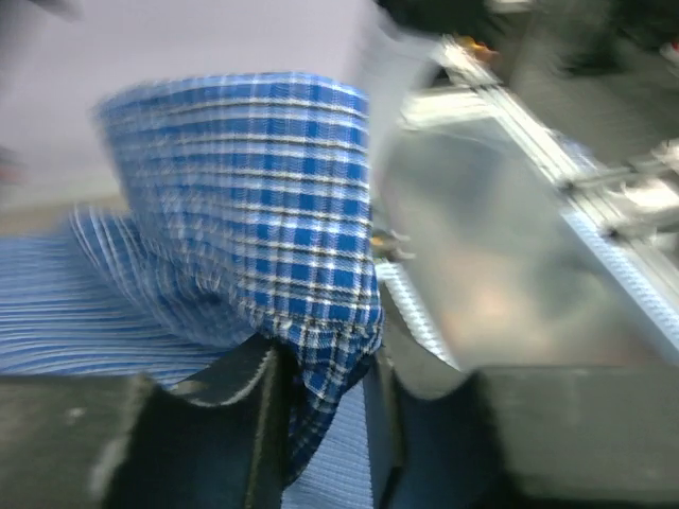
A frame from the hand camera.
<question>Estimate depth: the surface at <481, 329>.
A: 0.569 metres
B: 0.292 metres</question>
<answer>A: 0.569 metres</answer>
<question>distance from camera to the surface at <100, 79>?
A: 0.570 metres
B: 0.389 metres</question>
<answer>A: 0.570 metres</answer>
<question>Measure how far the surface at <41, 205> and the surface at <262, 107> are from each other.
A: 1.284 metres
B: 2.519 metres
C: 0.333 metres
D: 0.654 metres</question>
<answer>D: 0.654 metres</answer>
<question>What is the range offset of the surface at <428, 250> behind the surface at <262, 107>?
A: 0.185 metres
B: 0.108 metres
C: 0.316 metres
D: 0.540 metres</question>
<answer>D: 0.540 metres</answer>
<question>Length of the straight line joining the surface at <481, 329> and the surface at <428, 250>?
A: 0.240 metres
B: 0.143 metres</question>
<answer>B: 0.143 metres</answer>
<question>How do the surface at <207, 413> and the surface at <647, 142> compare, which is closer to the camera?
A: the surface at <647, 142>
B: the surface at <207, 413></question>
<answer>B: the surface at <207, 413></answer>
<question>How far away does the surface at <41, 205> sit from the point where this was shot?
A: 0.604 metres
B: 0.299 metres</question>
<answer>A: 0.604 metres</answer>
